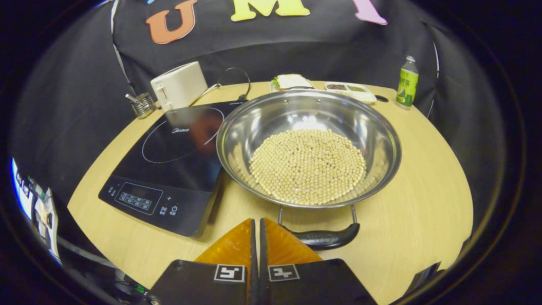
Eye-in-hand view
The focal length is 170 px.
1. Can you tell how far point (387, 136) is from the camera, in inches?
Approx. 8.7 inches
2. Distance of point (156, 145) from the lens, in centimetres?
Approx. 28.6 centimetres
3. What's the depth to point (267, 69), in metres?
Approx. 0.680 metres
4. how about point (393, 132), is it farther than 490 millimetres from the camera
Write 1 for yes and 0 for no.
0
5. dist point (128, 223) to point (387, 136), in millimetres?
Approx. 489 millimetres
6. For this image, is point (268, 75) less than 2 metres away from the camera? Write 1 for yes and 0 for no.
1
